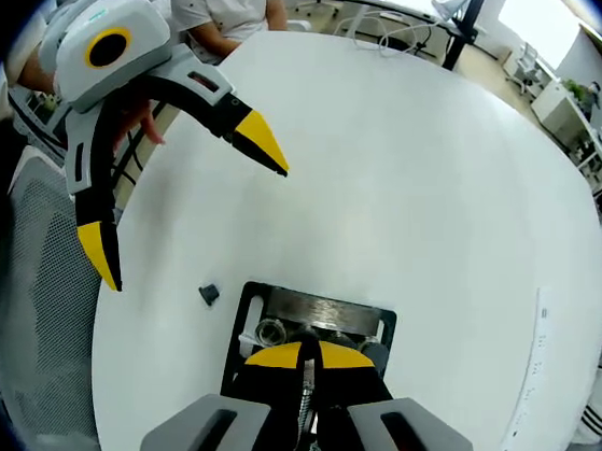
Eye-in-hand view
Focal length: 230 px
**Question:** Not the pixel distance, the real one: how far is the spot at (247, 312) from the spot at (414, 226)? Reply in plain English.
**Answer:** Roughly 18.0 centimetres.

**Question:** What is the distance between the camera and the spot at (333, 61)? Reply in plain English.
**Answer:** 31.7 centimetres, roughly.

**Question:** Any idea how far the spot at (162, 315) is from the spot at (333, 61)? Reply in plain English.
**Answer:** Around 43.8 centimetres.

**Question:** From the camera's viewpoint, is the spot at (162, 315) closer in than the spot at (414, 226)? (yes/no)
**Answer:** yes

**Question:** i need the depth for the spot at (184, 356)
Reply in plain English.
**Answer:** Close to 16.6 centimetres.

**Question:** Depth of the spot at (282, 74) from the viewer? Reply in plain English.
**Answer:** Its depth is about 29.9 centimetres.

**Question:** Tell me the distance from the camera to the spot at (247, 312). Reply in plain English.
**Answer:** I'd estimate 18.0 centimetres.

